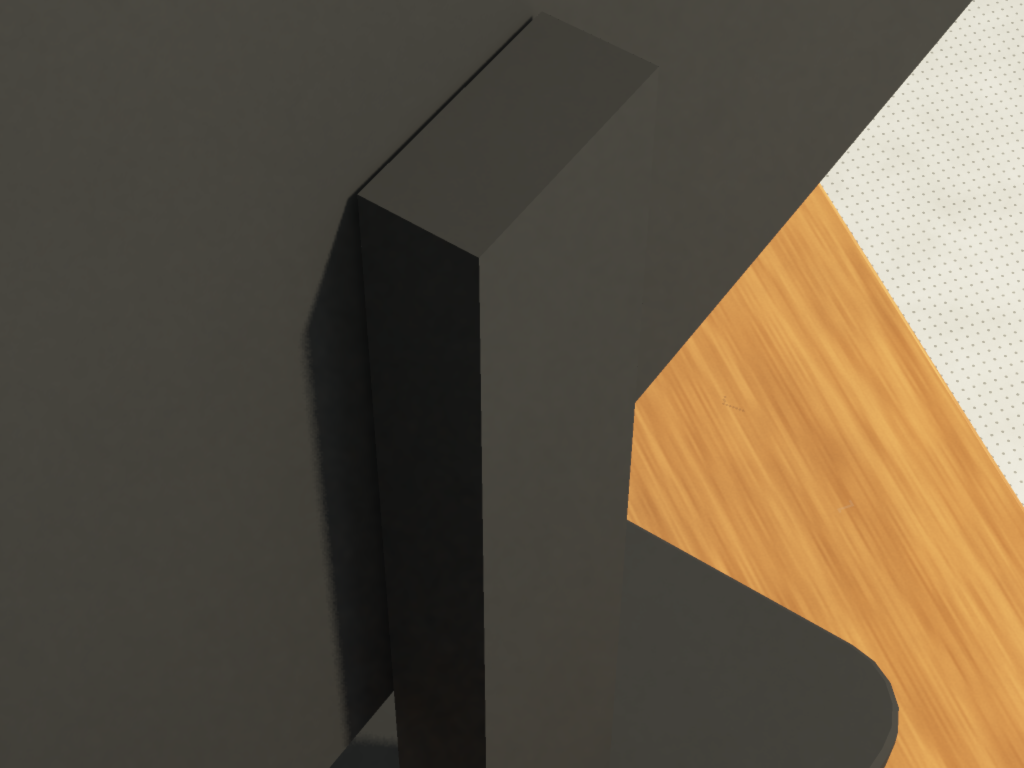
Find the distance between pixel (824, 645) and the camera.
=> 64.8 cm
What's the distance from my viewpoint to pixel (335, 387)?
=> 41.8 cm
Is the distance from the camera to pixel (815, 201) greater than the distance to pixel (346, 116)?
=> Yes
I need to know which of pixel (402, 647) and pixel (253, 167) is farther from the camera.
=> Pixel (402, 647)
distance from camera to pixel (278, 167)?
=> 36.3 cm
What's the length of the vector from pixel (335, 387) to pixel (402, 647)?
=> 9.5 cm
